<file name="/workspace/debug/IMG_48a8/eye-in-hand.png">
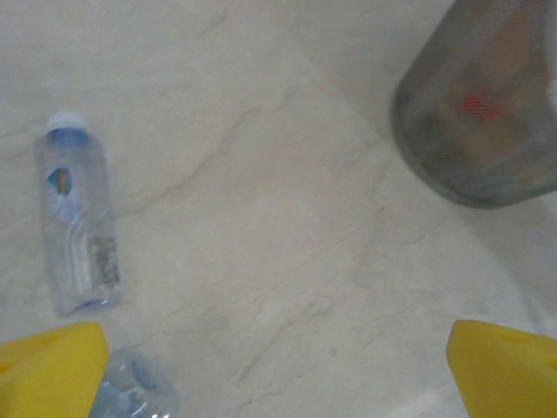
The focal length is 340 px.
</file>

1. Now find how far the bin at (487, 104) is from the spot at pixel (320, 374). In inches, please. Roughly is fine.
11 in
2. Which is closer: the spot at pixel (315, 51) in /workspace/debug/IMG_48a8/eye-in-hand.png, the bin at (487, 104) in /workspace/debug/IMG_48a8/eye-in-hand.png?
the bin at (487, 104) in /workspace/debug/IMG_48a8/eye-in-hand.png
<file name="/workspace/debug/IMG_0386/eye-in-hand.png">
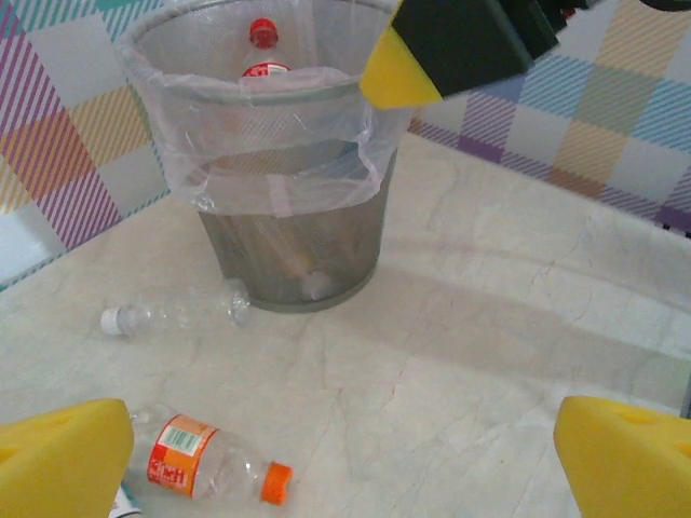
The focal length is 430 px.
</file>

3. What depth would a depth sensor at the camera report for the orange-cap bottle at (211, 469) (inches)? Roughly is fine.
13 in
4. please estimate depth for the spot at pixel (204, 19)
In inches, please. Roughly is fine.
18 in
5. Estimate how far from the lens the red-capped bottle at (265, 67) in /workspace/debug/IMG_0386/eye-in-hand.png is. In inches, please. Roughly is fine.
17 in
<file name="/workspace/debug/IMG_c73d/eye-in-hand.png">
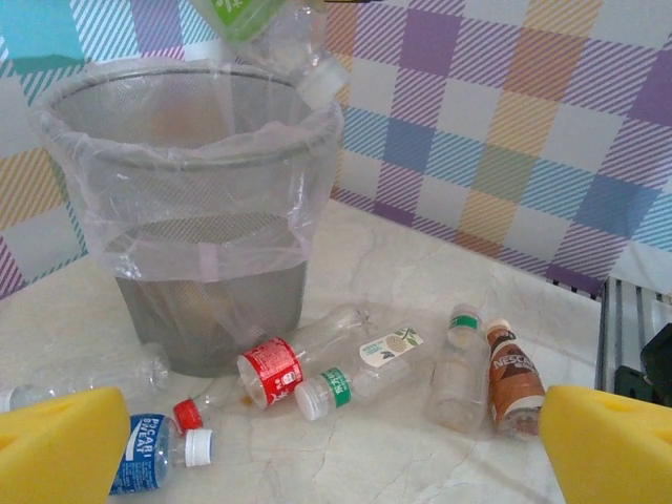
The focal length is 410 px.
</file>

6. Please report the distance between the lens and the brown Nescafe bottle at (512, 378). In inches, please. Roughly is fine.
17 in
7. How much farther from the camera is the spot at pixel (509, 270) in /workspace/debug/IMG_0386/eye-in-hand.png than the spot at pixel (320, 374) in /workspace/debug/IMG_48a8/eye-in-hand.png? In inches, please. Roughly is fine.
9 in
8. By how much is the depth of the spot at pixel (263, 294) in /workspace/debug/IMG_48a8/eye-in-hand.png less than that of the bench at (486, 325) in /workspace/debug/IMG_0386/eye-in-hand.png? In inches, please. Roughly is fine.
6 in
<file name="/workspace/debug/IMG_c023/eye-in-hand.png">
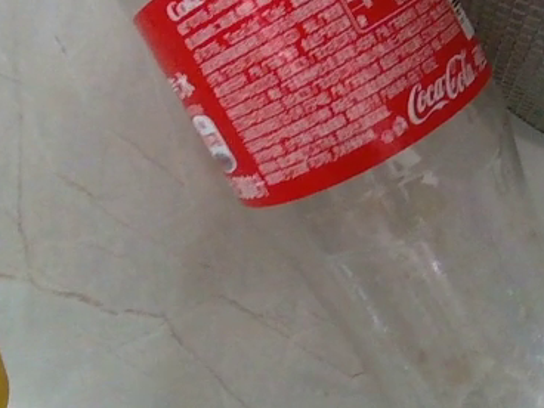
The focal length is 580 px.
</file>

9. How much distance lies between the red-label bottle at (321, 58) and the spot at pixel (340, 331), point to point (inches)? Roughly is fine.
4 in
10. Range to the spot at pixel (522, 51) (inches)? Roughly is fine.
5 in
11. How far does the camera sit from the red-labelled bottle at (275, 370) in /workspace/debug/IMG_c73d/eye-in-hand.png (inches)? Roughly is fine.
17 in
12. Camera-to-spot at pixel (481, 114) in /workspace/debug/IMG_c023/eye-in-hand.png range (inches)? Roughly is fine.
5 in
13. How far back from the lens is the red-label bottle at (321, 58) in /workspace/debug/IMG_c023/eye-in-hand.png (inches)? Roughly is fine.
4 in
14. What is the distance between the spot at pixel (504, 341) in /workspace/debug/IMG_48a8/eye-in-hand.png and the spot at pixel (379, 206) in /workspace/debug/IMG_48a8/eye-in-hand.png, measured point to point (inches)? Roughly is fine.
12 in
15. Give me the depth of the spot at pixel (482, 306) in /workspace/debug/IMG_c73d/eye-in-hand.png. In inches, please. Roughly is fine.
24 in
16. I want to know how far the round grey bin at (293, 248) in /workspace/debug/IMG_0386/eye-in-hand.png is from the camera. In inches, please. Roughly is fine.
17 in
